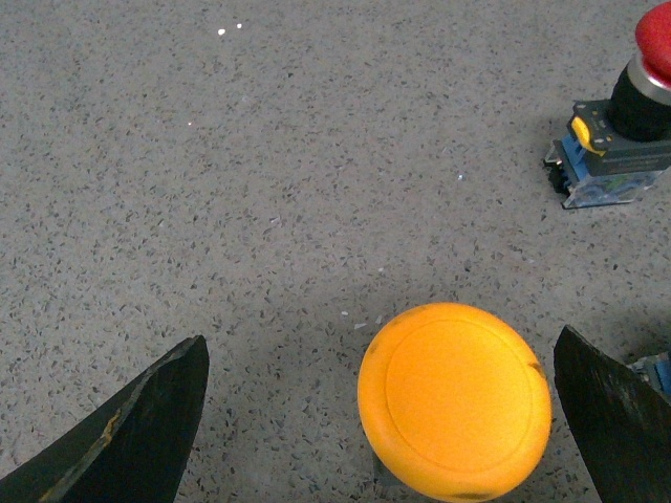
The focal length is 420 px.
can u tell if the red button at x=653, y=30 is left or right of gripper Going by the photo, right.
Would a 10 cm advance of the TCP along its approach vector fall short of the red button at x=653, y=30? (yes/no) no
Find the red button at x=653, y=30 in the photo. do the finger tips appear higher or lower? In the photo, the finger tips appear lower than the red button at x=653, y=30.
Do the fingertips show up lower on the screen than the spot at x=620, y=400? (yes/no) No.
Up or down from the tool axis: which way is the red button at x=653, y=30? Go up.
